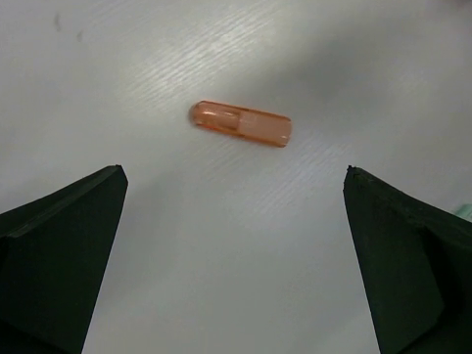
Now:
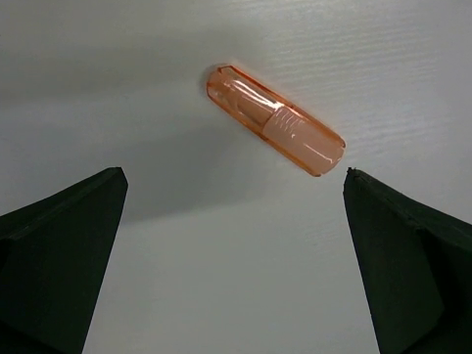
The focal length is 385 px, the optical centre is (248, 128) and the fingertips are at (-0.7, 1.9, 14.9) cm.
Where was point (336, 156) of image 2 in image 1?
[289, 130]
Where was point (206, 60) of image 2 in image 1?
[186, 104]
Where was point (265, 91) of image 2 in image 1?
[230, 107]
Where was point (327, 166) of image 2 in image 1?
[287, 137]
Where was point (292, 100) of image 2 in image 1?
[248, 108]
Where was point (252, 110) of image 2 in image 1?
[226, 121]
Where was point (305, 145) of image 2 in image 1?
[267, 129]
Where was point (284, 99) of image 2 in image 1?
[243, 108]
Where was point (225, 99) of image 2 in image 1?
[208, 122]
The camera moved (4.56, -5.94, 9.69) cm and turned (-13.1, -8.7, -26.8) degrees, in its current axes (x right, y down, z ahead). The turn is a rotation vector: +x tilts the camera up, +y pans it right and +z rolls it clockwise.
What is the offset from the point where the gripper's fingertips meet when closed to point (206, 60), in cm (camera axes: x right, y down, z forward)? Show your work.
Match in image 1: (186, 104)
Lens distortion: small
Without the rotation = (186, 104) rotated by (13.1, 8.7, 26.8) degrees = (281, 3)
Parallax in x = 281 - 206 = 75 px
Pixels from centre = 281 - 248 = 33 px
Depth = (focal length · move right - pixels from centre · move ahead) / parallax = (385 · 4.56 - 33 · 9.69) / 75 = (1755.6 - 319.77) / 75 = 1435.83 / 75 = 19.1 cm
Right of the camera = (x - centre x) · depth / focal length = (206 - 248) · 19.1 / 385 = -2.1 cm
Down from the camera = (y - centre y) · depth / focal length = (60 - 128) · 19.1 / 385 = -3.4 cm
From the fingertips = (right, down, depth) - fingertips = (-2.1, -3.4, 19.1) - (-0.7, 1.9, 14.9) = (-1.4, -5.3, 4.2) cm
If I closed now, would that point be between the fingertips? no
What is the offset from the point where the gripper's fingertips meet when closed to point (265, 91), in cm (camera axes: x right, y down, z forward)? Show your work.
Match in image 1: (230, 107)
Lens distortion: small
Without the rotation = (230, 107) rotated by (13.1, 8.7, 26.8) degrees = (320, 26)
Parallax in y = 26 - 91 = -65 px
Pixels from centre = 26 - 128 = -102 px
Depth = (focal length · move down - pixels from centre · move ahead) / parallax = (385 · (-5.94) - (-102) · 9.69) / (-65) = (-2286.9 - (-988.38)) / (-65) = -1298.52 / (-65) = 20.0 cm
Right of the camera = (x - centre x) · depth / focal length = (265 - 248) · 20.0 / 385 = 0.9 cm
Down from the camera = (y - centre y) · depth / focal length = (91 - 128) · 20.0 / 385 = -1.9 cm
From the fingertips = (right, down, depth) - fingertips = (0.9, -1.9, 20.0) - (-0.7, 1.9, 14.9) = (1.6, -3.8, 5.1) cm
If I closed now, would that point be between the fingertips? no
